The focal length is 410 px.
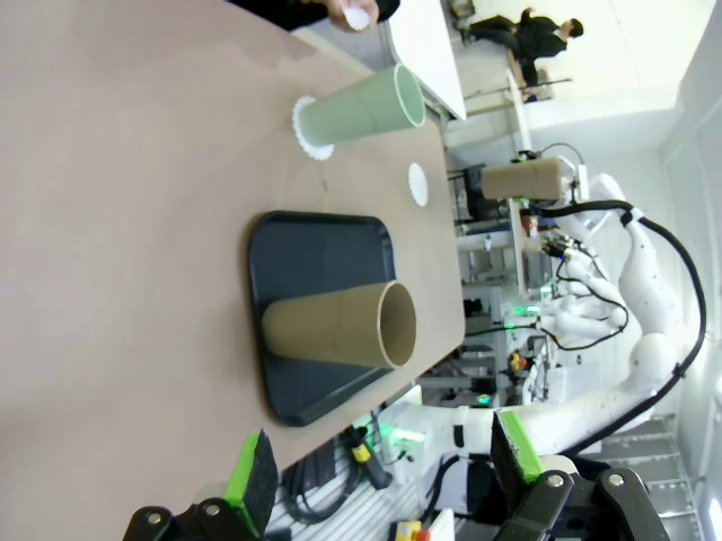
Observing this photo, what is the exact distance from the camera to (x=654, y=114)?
2.805m

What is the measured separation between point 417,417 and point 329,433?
46.4cm

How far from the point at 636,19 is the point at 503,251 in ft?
10.834

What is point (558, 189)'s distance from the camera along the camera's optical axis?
2.433 ft

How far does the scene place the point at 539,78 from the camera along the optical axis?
373.1cm

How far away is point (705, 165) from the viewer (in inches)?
107.90

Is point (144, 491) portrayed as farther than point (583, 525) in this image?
Yes

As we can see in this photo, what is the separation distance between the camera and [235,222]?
1.422 feet

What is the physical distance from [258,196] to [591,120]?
354.8cm

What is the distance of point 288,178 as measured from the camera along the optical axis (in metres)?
0.516

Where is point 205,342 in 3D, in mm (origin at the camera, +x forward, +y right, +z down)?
(387, -156, 66)

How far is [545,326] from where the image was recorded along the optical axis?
86.97 inches

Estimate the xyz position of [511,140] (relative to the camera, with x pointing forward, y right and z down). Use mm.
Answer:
(3366, 1332, -1214)

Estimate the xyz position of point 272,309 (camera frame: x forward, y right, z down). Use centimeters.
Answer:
(45.0, -10.0, 3.7)

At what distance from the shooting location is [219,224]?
0.414m

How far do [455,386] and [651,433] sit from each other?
10.314ft

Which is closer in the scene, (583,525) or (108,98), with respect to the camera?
(583,525)

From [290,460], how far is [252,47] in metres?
0.528

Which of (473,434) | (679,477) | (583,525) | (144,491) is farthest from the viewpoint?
(679,477)

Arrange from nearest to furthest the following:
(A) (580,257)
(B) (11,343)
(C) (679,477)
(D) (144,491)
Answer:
1. (B) (11,343)
2. (D) (144,491)
3. (A) (580,257)
4. (C) (679,477)

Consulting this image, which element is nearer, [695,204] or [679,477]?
[679,477]

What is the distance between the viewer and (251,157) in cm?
45.9

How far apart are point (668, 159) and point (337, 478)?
478.4 centimetres
